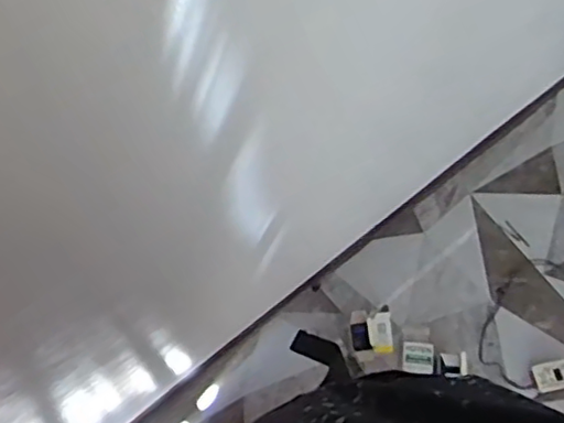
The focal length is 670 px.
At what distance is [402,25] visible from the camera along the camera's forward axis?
1.917 m

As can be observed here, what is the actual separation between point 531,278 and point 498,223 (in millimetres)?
183

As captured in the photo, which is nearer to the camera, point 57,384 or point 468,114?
point 57,384

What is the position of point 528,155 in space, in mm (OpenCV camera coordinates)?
(765, -173, 2145)

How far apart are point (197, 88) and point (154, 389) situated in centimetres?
127.7

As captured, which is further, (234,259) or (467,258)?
(467,258)

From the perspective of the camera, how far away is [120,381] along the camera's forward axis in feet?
5.801

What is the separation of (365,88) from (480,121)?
0.364 metres

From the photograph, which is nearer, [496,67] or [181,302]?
[181,302]

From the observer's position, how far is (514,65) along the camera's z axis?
1957 millimetres

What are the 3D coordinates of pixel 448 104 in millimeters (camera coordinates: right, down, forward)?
(489, -316, 2013)

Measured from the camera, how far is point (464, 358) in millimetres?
1758

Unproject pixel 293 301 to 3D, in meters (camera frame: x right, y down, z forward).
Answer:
(0.033, 0.260, 1.946)

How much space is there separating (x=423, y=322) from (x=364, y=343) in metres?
0.202

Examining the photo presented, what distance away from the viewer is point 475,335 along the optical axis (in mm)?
1858

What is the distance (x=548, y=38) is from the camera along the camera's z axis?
6.260 ft

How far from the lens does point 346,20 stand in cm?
192.9

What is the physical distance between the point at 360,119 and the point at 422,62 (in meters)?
0.235

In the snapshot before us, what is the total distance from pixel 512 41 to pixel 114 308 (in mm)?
1316

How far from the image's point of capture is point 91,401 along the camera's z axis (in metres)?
1.725

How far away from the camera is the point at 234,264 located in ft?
5.696
